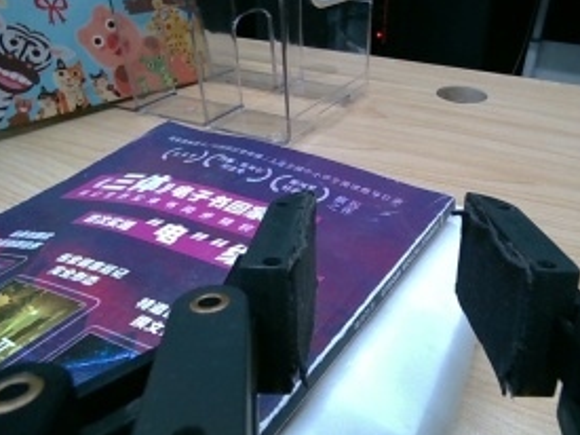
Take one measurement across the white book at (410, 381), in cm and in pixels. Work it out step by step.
True size ≈ 4.0 cm
Opposite edges: (355, 337), (457, 418)
Size in pixels = √((457 - 355)² + (418 - 337)²) = 130 px
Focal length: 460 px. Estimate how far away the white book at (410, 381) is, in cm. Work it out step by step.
Depth = focal length × true size / size in pixels = 460 × 4.0 / 130 = 14.2 cm
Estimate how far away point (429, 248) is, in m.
0.19
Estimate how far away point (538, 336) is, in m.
0.07
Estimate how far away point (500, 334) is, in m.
0.08
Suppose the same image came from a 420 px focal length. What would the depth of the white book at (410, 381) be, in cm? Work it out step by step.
Depth = focal length × true size / size in pixels = 420 × 4.0 / 130 = 12.9 cm
